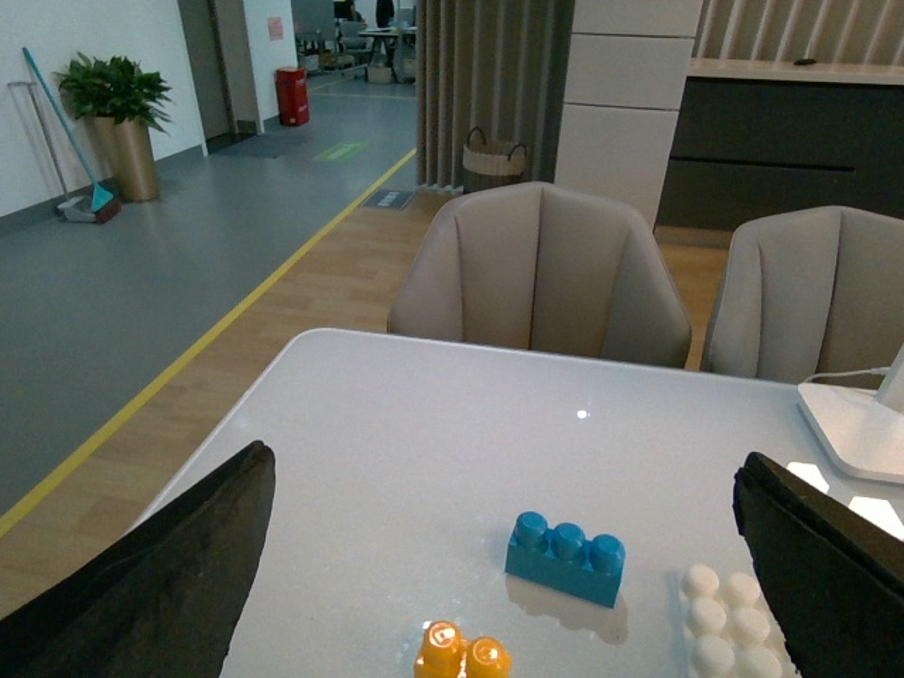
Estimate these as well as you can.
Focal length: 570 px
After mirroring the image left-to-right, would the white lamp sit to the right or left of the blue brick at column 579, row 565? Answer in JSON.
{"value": "left"}

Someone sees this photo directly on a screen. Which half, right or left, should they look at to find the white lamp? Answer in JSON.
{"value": "right"}

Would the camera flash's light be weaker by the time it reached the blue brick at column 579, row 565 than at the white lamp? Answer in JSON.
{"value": "no"}

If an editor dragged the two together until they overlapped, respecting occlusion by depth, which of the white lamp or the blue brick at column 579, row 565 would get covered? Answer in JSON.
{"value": "the white lamp"}

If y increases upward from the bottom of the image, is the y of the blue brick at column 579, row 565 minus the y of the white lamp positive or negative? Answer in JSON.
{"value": "negative"}

